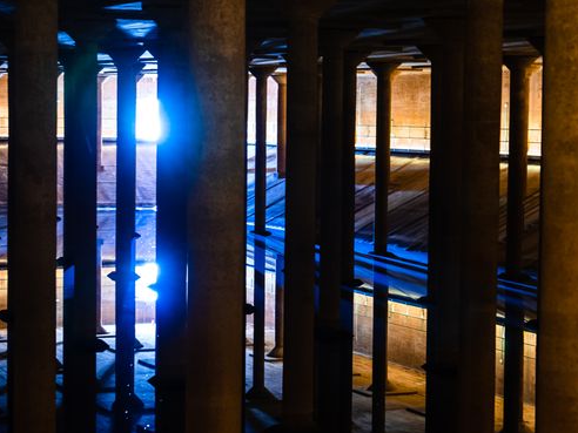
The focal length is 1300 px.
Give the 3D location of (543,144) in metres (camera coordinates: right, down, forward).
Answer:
(1.15, -0.32, 5.84)

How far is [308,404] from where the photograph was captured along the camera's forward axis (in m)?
16.6

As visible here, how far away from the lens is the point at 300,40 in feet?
54.3

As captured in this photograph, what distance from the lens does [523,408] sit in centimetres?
2101

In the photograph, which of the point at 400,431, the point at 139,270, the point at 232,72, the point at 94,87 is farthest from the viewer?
the point at 139,270

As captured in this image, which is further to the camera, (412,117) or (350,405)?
(412,117)

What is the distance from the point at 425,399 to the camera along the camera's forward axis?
19.7 meters

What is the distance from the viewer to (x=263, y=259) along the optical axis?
33.2 m

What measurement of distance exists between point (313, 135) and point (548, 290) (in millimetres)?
11132

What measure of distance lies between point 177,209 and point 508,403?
5659 millimetres

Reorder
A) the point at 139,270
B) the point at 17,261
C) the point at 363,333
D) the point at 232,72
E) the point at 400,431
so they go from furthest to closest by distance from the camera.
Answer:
the point at 139,270 → the point at 363,333 → the point at 400,431 → the point at 17,261 → the point at 232,72

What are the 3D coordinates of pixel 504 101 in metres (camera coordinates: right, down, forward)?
(6.44, -3.44, 38.75)

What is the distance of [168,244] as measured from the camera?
1957 centimetres

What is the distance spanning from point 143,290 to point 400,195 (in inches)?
312

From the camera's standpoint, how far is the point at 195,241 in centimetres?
935

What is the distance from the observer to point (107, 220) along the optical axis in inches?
1748

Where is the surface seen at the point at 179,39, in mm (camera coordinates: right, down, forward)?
(-1699, -2746, 20259)

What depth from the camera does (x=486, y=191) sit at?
46.2 ft

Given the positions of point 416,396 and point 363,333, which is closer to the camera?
point 416,396

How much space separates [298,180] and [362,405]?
4561 millimetres

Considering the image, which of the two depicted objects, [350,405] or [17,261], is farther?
[350,405]

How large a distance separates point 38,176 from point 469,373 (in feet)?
16.9

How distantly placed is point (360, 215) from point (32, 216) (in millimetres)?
26980
